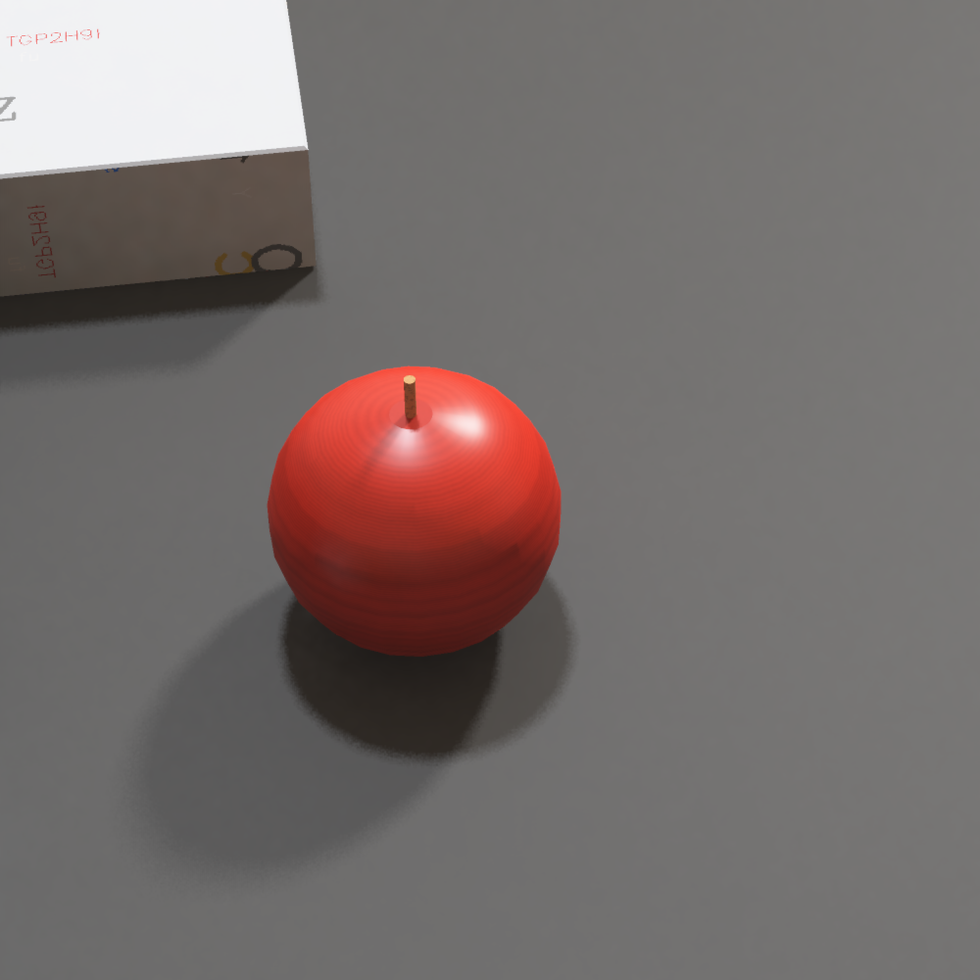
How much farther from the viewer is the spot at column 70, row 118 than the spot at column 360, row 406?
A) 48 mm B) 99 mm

B) 99 mm

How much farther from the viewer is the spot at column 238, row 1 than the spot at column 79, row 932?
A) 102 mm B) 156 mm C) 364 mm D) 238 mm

B) 156 mm

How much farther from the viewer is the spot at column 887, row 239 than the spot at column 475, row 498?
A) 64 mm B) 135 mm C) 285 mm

B) 135 mm

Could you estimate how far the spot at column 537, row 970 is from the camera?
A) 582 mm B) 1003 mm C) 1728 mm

A) 582 mm

